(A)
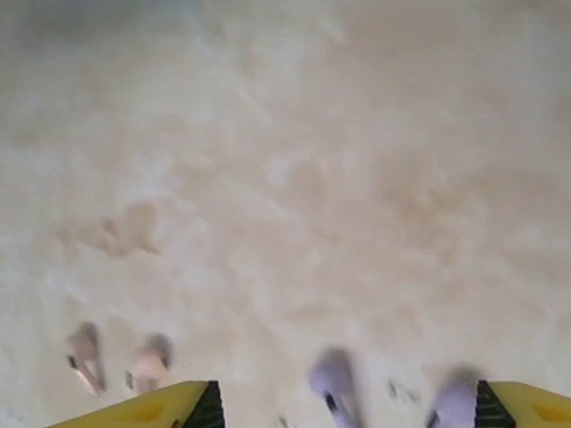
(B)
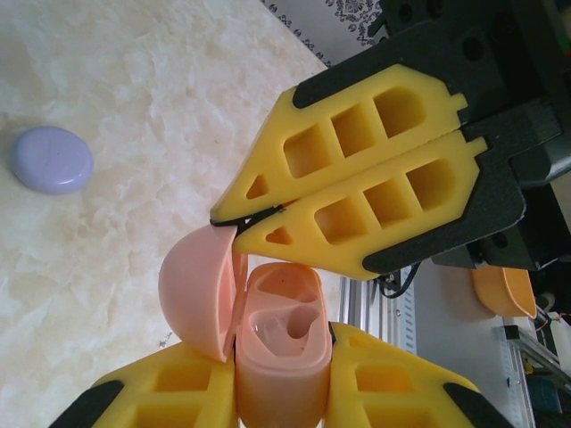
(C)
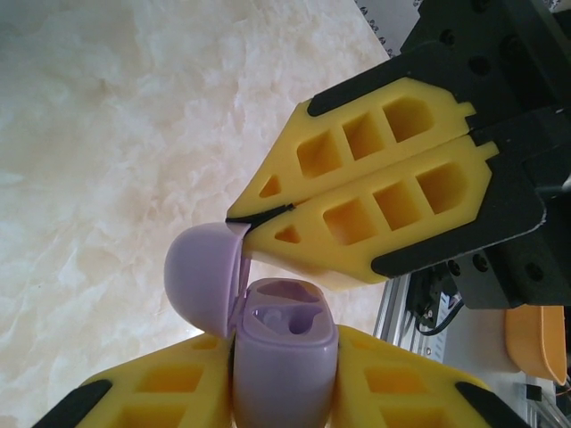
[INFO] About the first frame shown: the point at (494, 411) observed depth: 8 centimetres.
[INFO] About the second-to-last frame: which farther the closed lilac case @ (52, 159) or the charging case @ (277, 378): The closed lilac case.
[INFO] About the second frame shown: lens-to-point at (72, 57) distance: 29 centimetres.
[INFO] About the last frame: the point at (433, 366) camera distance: 7 centimetres.
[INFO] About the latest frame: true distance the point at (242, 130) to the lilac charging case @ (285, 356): 28 centimetres.
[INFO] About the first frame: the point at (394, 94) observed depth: 24 centimetres.
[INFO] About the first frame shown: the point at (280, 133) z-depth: 27 centimetres.
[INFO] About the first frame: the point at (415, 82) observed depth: 24 centimetres.
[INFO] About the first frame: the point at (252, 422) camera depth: 27 centimetres.
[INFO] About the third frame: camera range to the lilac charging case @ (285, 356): 6 centimetres.
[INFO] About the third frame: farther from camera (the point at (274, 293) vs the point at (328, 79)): The point at (328, 79).
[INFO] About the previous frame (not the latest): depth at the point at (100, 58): 31 centimetres.
